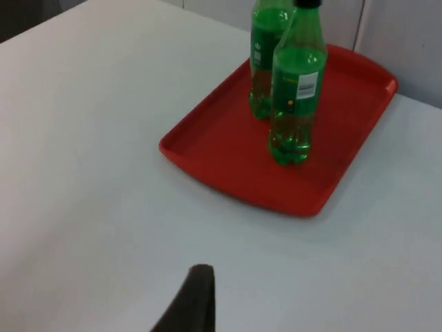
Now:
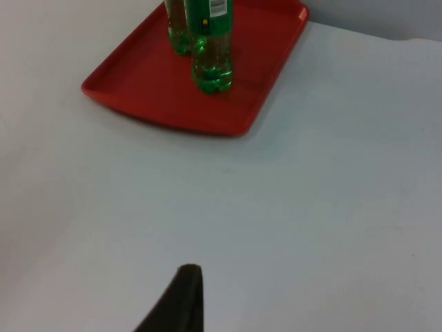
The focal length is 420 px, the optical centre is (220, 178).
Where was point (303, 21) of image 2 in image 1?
[391, 94]
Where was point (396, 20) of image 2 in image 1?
out of view
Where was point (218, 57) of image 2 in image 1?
[298, 133]
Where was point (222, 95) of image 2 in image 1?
[296, 168]
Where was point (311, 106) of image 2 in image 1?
[391, 193]
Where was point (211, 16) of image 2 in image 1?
[298, 98]
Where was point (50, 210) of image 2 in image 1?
[114, 273]
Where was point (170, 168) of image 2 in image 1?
[235, 244]
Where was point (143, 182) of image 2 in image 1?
[207, 256]
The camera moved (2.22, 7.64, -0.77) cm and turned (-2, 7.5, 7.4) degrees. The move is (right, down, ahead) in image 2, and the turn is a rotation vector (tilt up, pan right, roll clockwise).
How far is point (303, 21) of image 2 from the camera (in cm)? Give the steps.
Same point in image 1: (391, 94)
Lens distortion: small
With the camera's turn undone = (391, 94) rotated by (2, -7.5, -7.4) degrees = (319, 65)
Shift in y = 65 - 21 = 44 px
Pixels from centre = 65 - 178 = -113 px
Depth = (focal length * move down - pixels from centre * move ahead) / shift = (420 * 7.64 - (-113) * (-0.77)) / 44 = (3208.8 - 87.01) / 44 = 3121.79 / 44 = 70.9 cm
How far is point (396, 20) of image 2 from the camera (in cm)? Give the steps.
Same point in image 1: out of view, so can't triangulate
Estimated depth ≈ 69.0 cm
